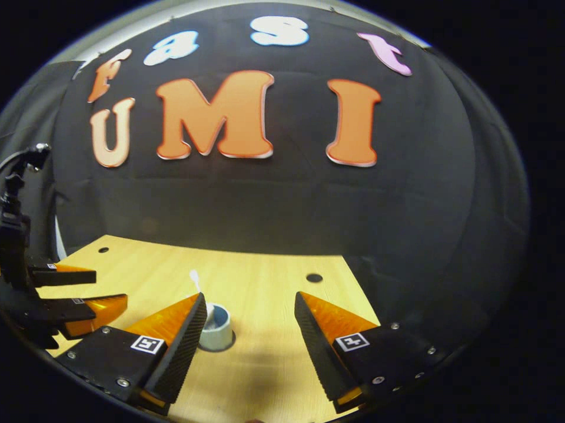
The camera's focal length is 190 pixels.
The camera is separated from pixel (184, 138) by 48 centimeters.
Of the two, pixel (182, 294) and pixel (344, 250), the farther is pixel (344, 250).
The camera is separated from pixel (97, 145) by 46 centimeters.
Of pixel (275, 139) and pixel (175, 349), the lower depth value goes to pixel (175, 349).
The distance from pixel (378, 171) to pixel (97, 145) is 109 centimeters.
